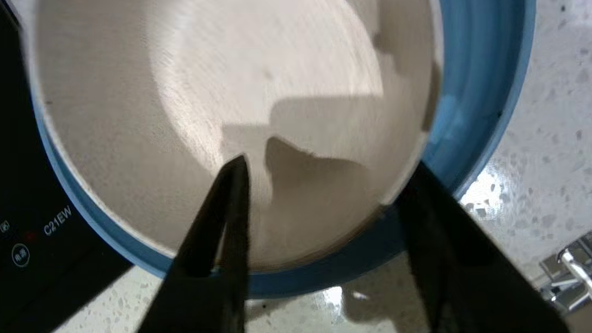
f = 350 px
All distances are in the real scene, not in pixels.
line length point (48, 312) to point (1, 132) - 12 centimeters
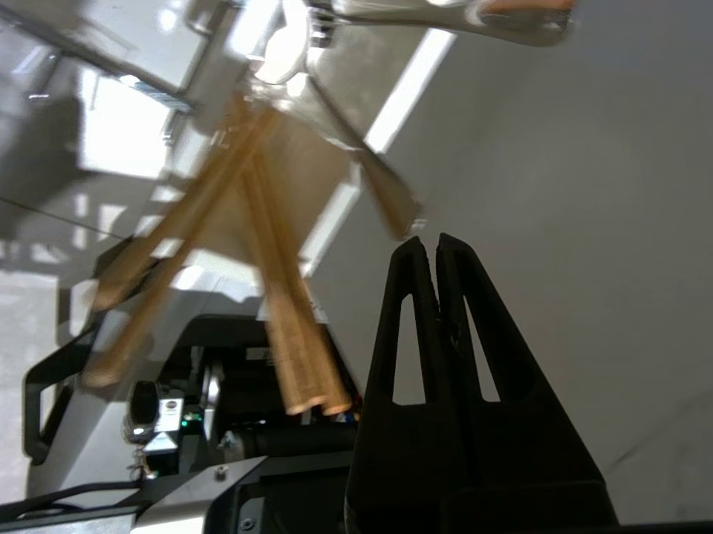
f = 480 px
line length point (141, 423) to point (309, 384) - 36 centimeters
